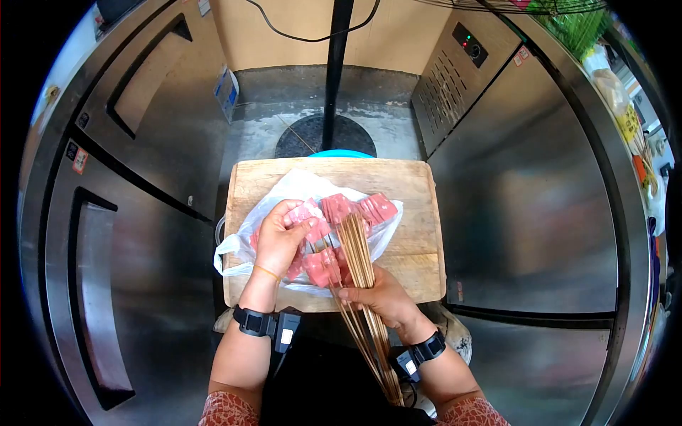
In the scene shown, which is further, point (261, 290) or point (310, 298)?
point (310, 298)

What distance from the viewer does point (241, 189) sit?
1.476 feet

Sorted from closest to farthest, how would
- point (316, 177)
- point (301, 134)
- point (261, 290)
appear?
point (261, 290)
point (316, 177)
point (301, 134)

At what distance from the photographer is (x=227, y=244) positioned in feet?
1.212

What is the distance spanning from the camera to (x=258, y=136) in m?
0.871

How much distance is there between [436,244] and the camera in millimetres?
472

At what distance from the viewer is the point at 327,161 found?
486mm

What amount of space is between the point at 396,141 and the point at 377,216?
0.668 metres

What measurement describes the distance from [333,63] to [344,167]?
9.93 inches

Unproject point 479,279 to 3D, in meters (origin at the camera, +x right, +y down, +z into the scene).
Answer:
(0.383, 0.182, 0.549)

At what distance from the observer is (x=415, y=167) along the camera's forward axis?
514mm

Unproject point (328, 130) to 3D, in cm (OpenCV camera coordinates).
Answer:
(-7.3, -30.0, 70.4)

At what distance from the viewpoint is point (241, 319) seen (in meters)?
0.244

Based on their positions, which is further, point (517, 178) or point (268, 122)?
point (268, 122)

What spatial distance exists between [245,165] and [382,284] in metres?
0.401

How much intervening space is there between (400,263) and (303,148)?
61.7cm

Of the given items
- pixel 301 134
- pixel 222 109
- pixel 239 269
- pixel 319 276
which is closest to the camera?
pixel 319 276

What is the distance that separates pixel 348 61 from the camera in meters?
0.732

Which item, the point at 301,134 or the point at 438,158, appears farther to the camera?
the point at 301,134

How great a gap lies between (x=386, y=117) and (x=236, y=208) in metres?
0.865

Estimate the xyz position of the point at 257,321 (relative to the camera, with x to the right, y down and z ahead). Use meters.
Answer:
(-0.123, 0.137, 0.250)

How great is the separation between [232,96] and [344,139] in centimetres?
50.7

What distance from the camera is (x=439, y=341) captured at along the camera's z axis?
0.895 ft
